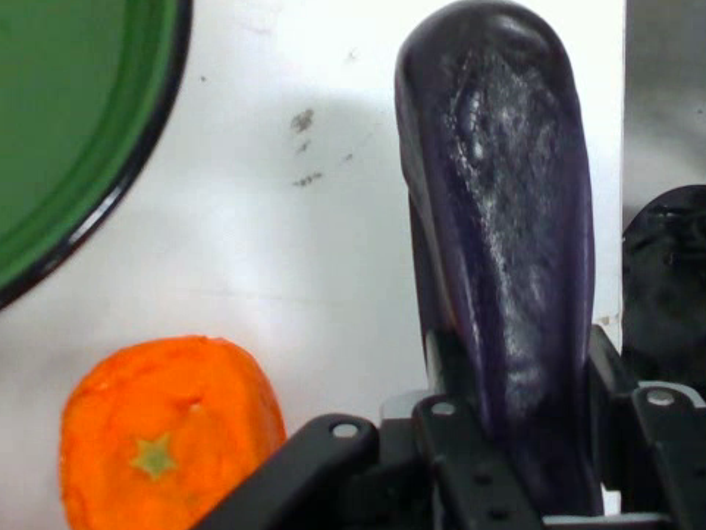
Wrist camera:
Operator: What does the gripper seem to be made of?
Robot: Black plastic with metal fasteners
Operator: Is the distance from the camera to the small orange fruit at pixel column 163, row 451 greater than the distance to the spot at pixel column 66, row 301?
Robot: No.
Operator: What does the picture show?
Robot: A black gripper is around a dark purple eggplant, with an orange fruit-like object and part of a green, dark-rimmed dish nearby.
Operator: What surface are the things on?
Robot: They are on a white, slightly marked surface.
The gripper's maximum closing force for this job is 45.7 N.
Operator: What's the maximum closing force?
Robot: The maximum closing force is 45.7 N.
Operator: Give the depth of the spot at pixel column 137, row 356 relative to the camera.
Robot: Around 8.0 in.
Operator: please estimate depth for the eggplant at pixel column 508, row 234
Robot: Around 6.7 in.
